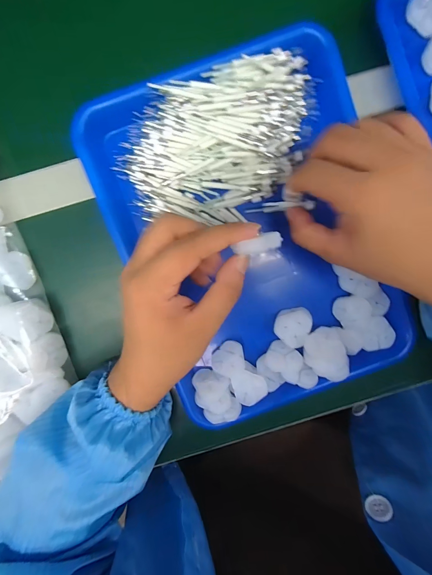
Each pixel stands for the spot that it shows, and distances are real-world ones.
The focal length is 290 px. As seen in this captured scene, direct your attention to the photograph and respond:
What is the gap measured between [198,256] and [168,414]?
16.1 cm

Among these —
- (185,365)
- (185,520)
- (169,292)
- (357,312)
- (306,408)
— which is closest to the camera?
(169,292)

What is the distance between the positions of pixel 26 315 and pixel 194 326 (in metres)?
0.18

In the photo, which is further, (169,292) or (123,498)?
(123,498)

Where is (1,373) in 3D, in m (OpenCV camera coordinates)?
(-0.202, 0.081, 0.273)

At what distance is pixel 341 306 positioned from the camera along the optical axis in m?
0.30

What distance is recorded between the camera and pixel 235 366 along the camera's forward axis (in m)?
0.29

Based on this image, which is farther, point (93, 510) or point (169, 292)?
point (93, 510)

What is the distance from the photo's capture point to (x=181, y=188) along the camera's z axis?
27.8cm

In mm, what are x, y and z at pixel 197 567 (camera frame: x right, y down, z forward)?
(-14, 206, 213)

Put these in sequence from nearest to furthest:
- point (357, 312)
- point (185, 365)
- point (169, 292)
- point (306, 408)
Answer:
point (169, 292) → point (185, 365) → point (357, 312) → point (306, 408)

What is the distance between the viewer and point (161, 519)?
0.26 meters

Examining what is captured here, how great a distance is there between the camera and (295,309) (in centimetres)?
30.4

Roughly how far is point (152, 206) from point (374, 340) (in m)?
0.26

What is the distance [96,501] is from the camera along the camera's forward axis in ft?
0.81

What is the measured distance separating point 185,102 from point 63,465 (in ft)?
1.05

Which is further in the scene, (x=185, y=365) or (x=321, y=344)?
(x=321, y=344)

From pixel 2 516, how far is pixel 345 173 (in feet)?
1.31

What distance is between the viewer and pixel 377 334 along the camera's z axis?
301 millimetres

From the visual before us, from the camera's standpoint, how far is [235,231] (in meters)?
0.20

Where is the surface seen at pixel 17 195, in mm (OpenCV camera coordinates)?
(-197, -91, 286)

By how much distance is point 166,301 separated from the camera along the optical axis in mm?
196

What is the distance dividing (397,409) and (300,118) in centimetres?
32.0
